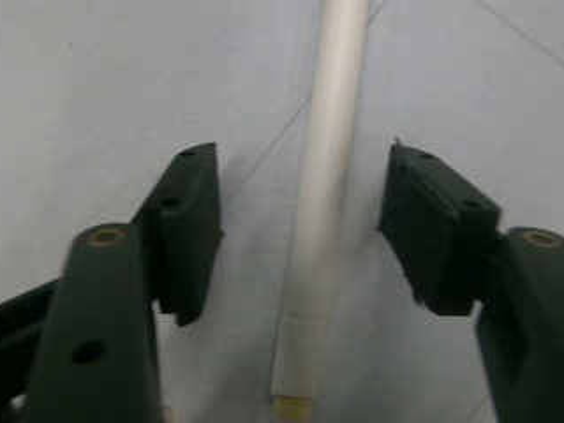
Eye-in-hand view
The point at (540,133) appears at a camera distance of 10.8 centimeters.
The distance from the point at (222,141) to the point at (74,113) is 4.5 centimeters.
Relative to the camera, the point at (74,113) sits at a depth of 11.2 centimeters.
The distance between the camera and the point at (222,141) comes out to 11.0 centimeters.
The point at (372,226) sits 10.9 centimeters from the camera.
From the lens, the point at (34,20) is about 11.2 centimeters away.
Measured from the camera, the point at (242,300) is 11.0 centimeters away.
